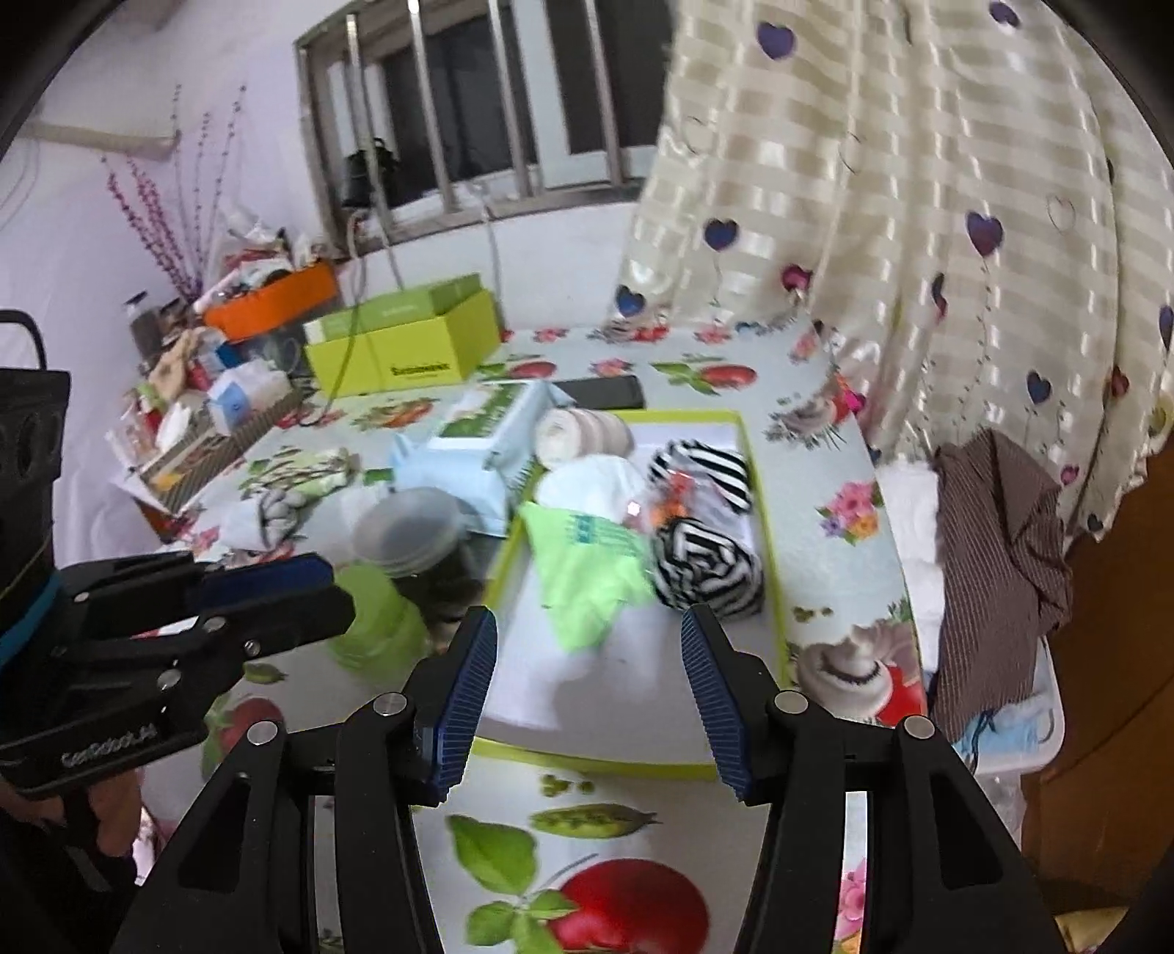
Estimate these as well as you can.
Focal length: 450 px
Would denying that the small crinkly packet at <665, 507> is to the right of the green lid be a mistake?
Yes
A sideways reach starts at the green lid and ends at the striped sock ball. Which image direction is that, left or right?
Right
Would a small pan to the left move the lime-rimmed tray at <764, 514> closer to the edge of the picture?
Yes
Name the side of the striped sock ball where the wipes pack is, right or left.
Left
